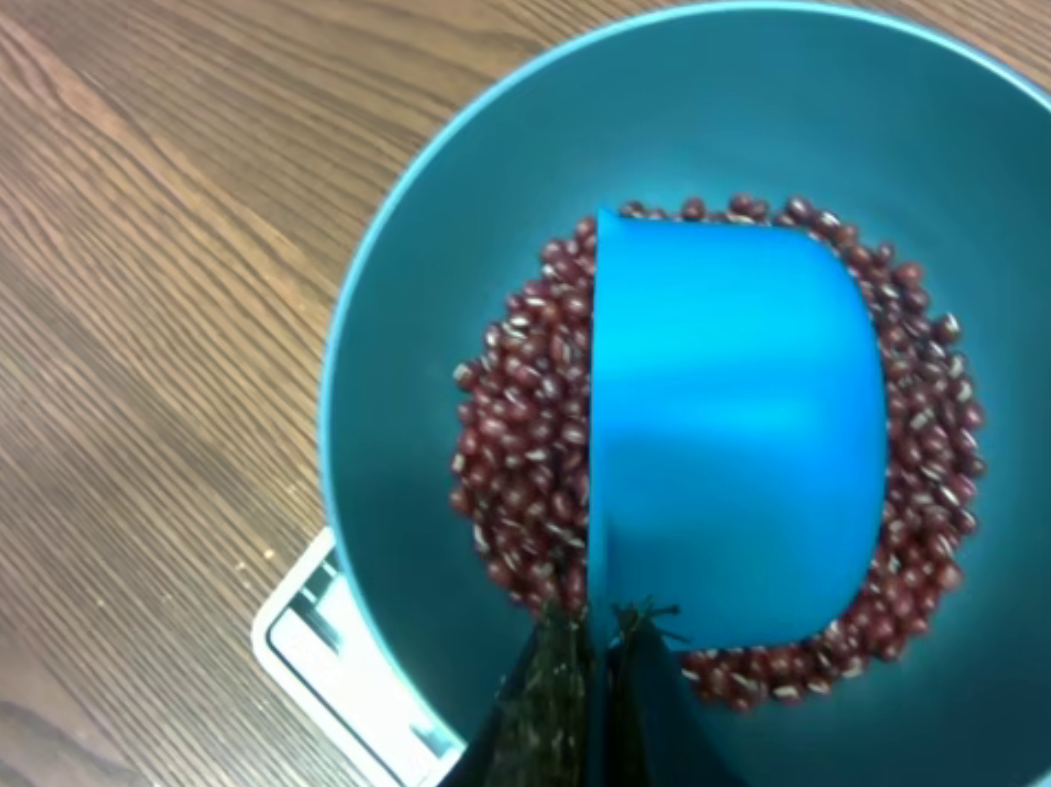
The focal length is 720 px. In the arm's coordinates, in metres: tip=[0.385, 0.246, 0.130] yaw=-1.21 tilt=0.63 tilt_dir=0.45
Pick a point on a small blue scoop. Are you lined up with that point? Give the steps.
Small blue scoop: at (739, 447)
Where the gripper would land, going straight down: (642, 581)
Offset right in the picture ≈ 0.018 m
Offset up in the picture ≈ 0.028 m
Picture right, in the arm's axes = (cos(yaw), sin(yaw)) = (cos(-1.21), sin(-1.21)) = (0.353, -0.936)
Picture up, in the arm's axes = (-sin(yaw), cos(yaw)) = (0.936, 0.353)
Move = offset right × picture right + offset up × picture up = 0.018 × (0.353, -0.936) + 0.028 × (0.936, 0.353) = (0.033, -0.007) m
New position = tip + move = (0.385, 0.246) + (0.033, -0.007) = (0.418, 0.239) m
Length of the move = √(0.033² + (-0.007)²) = 0.034 m
Lined up (within 0.02 m)? 0.034 ≥ 0.02, so no
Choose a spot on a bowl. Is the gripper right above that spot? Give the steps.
Bowl: at (768, 97)
Where the gripper would land, going straight down: (642, 581)
Offset right in the picture ≈ 0.032 m
Offset up in the picture ≈ 0.117 m
Picture right, in the arm's axes = (cos(yaw), sin(yaw)) = (cos(-1.21), sin(-1.21)) = (0.353, -0.936)
Picture up, in the arm's axes = (-sin(yaw), cos(yaw)) = (0.936, 0.353)
Move = offset right × picture right + offset up × picture up = 0.032 × (0.353, -0.936) + 0.117 × (0.936, 0.353) = (0.121, 0.011) m
New position = tip + move = (0.385, 0.246) + (0.121, 0.011) = (0.506, 0.257) m
Length of the move = √(0.121² + 0.011²) = 0.121 m
Lined up (within 0.02 m)? 0.121 ≥ 0.02, so no
